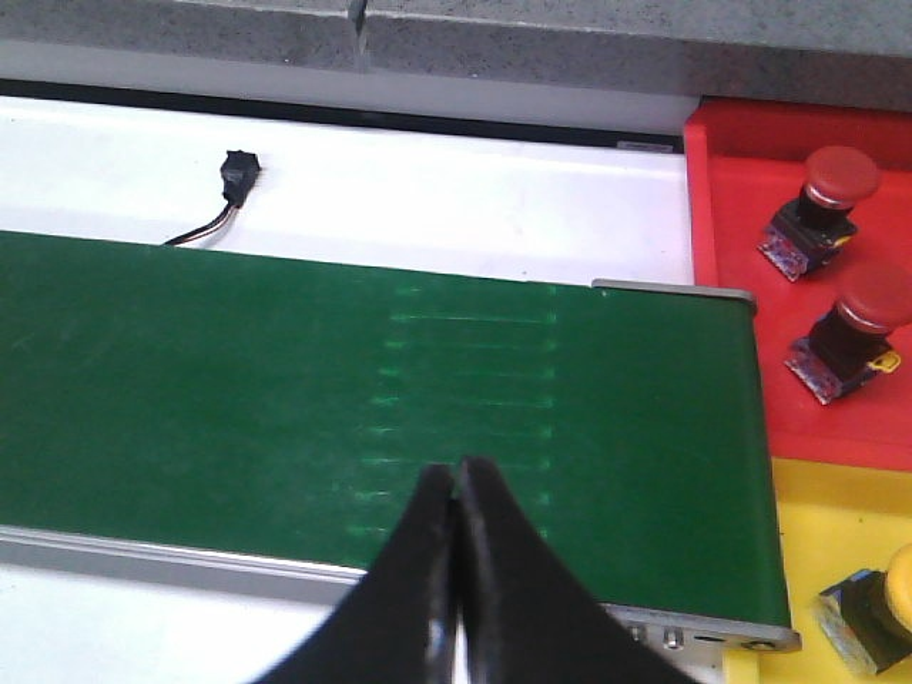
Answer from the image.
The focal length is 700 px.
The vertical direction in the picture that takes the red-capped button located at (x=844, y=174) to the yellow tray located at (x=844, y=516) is down.
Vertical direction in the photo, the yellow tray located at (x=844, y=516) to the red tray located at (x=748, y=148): up.
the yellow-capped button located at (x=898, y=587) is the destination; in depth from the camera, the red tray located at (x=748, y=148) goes closer
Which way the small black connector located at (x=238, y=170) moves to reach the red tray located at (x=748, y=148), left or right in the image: right.
